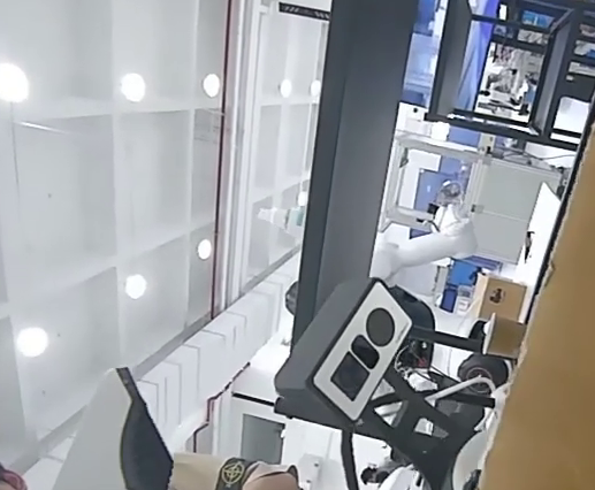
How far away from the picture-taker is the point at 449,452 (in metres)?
0.267

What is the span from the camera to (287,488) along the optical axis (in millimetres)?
904

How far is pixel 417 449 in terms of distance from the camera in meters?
0.270

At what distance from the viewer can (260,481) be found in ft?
2.970

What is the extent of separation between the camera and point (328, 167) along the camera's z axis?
638mm

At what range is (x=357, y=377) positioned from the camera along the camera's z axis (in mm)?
248
